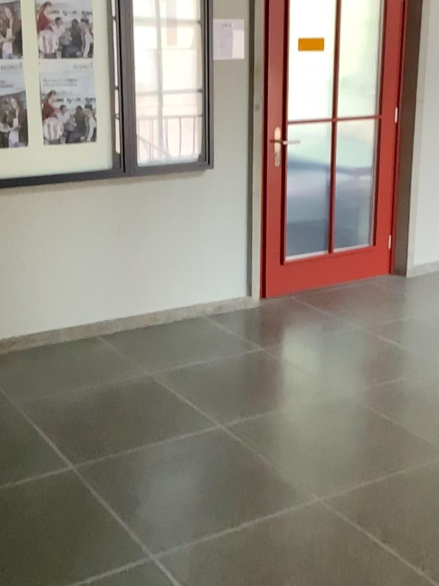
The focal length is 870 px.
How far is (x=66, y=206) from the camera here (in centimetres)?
465

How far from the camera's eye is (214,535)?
2918 millimetres

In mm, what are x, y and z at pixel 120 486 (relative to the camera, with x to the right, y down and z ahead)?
(-363, 704, 3230)

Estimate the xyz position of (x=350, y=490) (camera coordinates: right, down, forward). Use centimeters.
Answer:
(47, 71, 320)

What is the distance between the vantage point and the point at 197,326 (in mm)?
4954

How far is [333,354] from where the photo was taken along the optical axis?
177 inches

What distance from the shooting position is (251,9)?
4.91 m

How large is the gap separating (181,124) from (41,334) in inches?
54.8

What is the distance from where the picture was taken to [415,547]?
9.37 ft

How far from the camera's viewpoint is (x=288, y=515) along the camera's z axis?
3.04m

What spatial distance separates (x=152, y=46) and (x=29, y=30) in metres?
0.69

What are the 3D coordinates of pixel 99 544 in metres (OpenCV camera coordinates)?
(-0.39, 0.81, 2.88)

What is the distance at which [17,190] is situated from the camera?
176 inches

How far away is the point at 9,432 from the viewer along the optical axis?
12.0 ft
